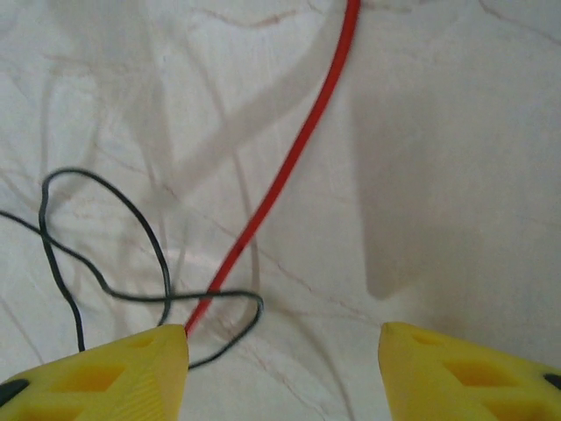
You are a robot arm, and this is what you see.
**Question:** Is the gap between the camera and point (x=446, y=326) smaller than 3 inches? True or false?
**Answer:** False.

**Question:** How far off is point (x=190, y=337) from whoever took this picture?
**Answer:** 4.6 inches or so.

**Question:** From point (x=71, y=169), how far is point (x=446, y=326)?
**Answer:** Roughly 5.0 inches.

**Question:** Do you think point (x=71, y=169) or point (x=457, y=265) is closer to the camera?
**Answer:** Point (x=457, y=265), by the look of it.

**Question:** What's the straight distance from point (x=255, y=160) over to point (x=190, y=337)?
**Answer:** About 2.5 inches apart.

